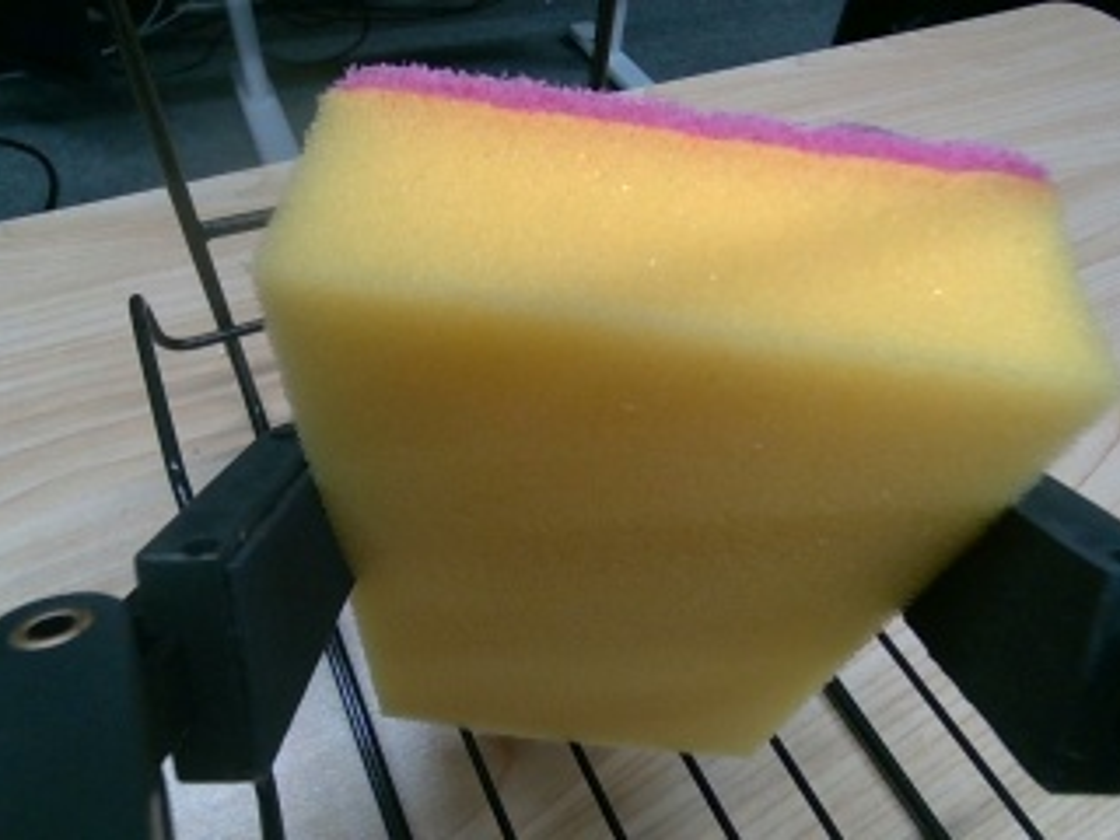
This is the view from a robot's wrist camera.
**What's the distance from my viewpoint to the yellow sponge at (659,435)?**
5.9 cm

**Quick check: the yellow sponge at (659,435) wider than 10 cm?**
no

